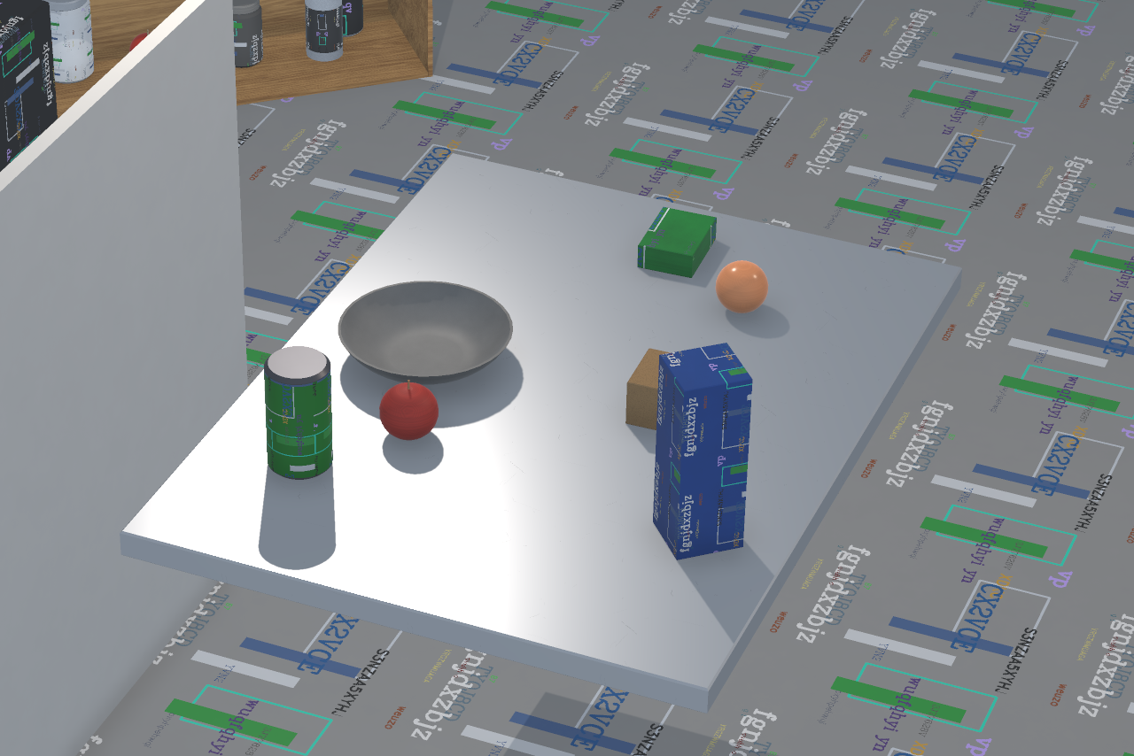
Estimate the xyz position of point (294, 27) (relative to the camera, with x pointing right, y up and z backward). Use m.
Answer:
(-0.437, 0.563, -5.636)

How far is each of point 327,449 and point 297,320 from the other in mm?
1445

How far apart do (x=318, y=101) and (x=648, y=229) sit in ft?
5.511

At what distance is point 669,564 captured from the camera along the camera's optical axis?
3.407 m

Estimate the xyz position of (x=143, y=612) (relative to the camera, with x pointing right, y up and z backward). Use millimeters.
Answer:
(-510, -282, -4237)

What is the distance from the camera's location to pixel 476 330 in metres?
3.721

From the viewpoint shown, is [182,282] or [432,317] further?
[182,282]

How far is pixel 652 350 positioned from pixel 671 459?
0.276 metres

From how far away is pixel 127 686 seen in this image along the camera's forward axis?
4241 millimetres

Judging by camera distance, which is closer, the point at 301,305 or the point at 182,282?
the point at 182,282

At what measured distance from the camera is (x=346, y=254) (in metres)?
5.083

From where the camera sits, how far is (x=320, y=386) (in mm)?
3457

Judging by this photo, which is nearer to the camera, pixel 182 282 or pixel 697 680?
pixel 697 680

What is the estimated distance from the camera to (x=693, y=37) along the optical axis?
18.524ft

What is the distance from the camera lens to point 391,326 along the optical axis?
146.84 inches

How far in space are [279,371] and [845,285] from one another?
703 mm

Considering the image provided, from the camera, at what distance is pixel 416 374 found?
11.816 feet
